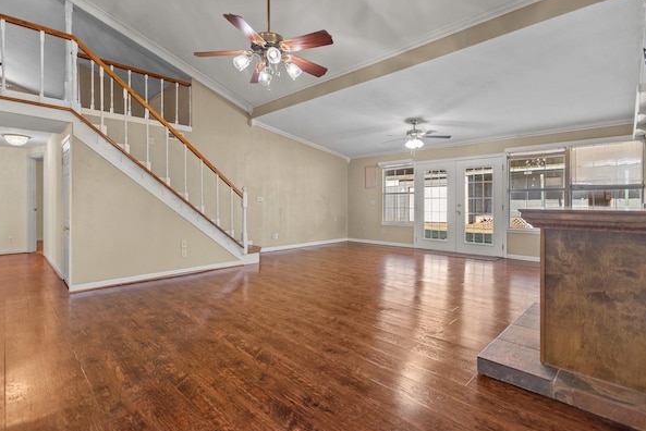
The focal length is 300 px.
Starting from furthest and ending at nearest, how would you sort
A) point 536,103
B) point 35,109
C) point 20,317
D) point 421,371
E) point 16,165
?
point 16,165, point 536,103, point 35,109, point 20,317, point 421,371

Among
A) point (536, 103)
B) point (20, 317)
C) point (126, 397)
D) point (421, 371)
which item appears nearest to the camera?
point (126, 397)

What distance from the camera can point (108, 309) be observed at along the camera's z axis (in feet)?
10.2

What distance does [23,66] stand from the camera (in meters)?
6.21

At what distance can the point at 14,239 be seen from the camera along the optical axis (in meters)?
6.34

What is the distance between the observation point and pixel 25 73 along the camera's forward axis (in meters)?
6.45

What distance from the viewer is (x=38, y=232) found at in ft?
25.2

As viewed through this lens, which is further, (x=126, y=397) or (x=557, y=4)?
(x=557, y=4)

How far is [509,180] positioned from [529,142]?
2.65ft

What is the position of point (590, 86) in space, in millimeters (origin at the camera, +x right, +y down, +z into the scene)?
(3520, -1702, 4069)

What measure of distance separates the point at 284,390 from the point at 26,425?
4.17 feet

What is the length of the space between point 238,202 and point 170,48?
10.1 feet

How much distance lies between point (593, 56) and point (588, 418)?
145 inches

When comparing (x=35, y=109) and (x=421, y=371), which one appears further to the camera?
(x=35, y=109)

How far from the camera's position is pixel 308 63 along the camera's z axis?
3.16 m

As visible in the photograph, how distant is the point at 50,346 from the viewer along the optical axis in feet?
7.52

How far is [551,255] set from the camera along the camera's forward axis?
1809 millimetres

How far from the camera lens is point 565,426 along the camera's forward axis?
1.52 meters

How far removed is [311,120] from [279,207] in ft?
7.24

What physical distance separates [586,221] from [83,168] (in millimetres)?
4906

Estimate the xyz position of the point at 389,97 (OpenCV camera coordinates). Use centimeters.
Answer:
(106, -190, 485)

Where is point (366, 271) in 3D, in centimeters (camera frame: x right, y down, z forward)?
(71, 91, 501)
